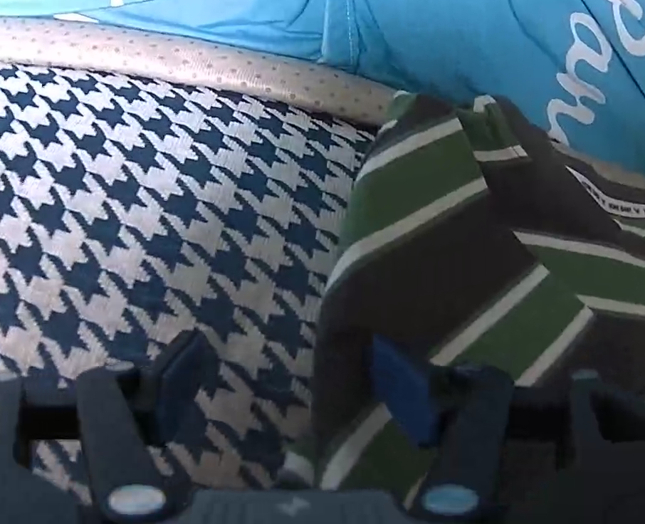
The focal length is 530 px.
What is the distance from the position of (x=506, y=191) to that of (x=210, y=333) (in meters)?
0.16

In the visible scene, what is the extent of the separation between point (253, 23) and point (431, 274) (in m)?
0.17

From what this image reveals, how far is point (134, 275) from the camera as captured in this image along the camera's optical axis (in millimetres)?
193

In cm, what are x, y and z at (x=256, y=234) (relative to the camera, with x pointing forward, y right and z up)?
(21.9, -2.7, 1.1)

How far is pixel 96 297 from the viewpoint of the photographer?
0.603 feet

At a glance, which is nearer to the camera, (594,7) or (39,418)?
(39,418)

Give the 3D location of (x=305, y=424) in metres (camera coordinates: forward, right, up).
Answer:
(0.177, -0.006, -0.056)

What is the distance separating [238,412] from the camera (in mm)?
174

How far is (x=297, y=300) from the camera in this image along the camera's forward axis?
0.20m

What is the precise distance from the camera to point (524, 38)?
28.4cm

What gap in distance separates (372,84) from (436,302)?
142 millimetres

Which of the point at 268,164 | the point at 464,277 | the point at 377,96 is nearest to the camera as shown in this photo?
the point at 464,277

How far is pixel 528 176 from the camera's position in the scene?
0.27m

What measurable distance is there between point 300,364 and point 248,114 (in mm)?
140

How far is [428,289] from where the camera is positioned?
0.20 meters

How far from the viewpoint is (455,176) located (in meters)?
0.23

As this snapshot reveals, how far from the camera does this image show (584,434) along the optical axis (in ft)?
0.24

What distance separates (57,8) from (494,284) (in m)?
0.29

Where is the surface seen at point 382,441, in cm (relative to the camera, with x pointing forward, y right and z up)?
(16.3, 2.0, -5.8)

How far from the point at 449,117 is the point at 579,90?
128 mm

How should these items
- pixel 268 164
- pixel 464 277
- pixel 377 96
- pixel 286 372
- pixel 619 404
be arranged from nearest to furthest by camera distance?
pixel 619 404, pixel 286 372, pixel 464 277, pixel 268 164, pixel 377 96

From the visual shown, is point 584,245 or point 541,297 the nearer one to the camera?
point 541,297
